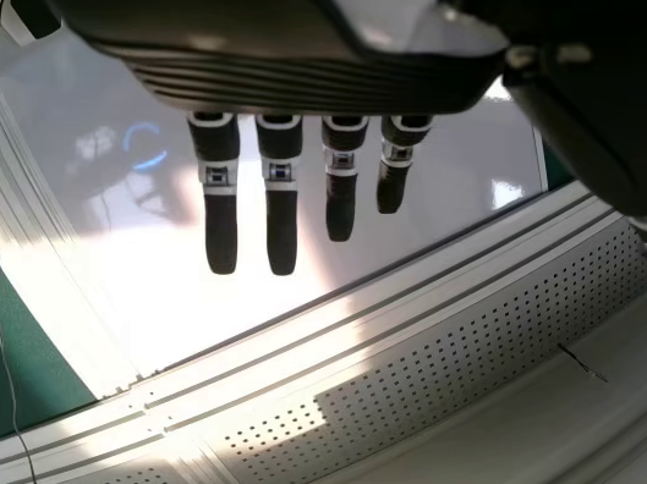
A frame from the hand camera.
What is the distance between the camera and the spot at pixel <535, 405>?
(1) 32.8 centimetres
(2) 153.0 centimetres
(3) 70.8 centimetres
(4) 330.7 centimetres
3
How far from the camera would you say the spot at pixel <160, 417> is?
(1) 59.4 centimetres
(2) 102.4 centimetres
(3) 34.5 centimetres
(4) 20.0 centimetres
1
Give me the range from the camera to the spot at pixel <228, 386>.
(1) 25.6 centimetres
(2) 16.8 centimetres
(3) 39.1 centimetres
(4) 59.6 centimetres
4
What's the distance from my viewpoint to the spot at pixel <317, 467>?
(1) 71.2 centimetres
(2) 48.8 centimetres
1
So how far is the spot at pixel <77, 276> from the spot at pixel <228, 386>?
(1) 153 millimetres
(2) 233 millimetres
2
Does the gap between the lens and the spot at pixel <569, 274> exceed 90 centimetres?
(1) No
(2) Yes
1
